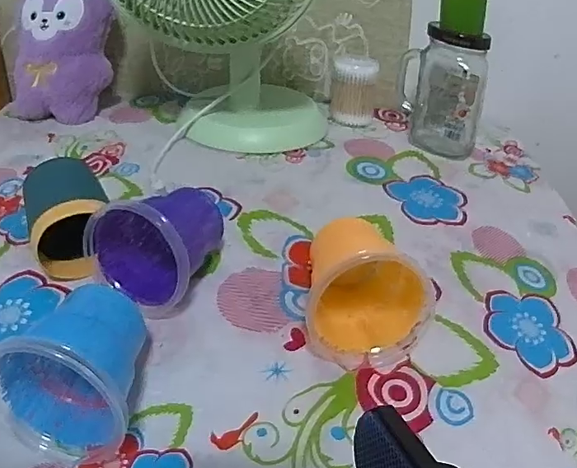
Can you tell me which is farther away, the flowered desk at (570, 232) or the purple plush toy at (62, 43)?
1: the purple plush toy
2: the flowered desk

1

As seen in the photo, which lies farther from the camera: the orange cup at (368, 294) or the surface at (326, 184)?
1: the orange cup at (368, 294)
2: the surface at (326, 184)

2

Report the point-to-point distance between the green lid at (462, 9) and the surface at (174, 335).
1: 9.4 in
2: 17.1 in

2

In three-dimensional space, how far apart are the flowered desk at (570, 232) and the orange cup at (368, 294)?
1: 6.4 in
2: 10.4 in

2

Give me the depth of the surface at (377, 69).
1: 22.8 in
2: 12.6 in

1

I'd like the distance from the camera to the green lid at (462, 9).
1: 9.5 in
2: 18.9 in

2

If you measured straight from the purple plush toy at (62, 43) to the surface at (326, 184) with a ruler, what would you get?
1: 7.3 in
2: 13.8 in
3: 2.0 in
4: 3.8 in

2

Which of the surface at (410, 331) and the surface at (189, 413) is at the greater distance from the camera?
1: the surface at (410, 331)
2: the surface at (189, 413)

1

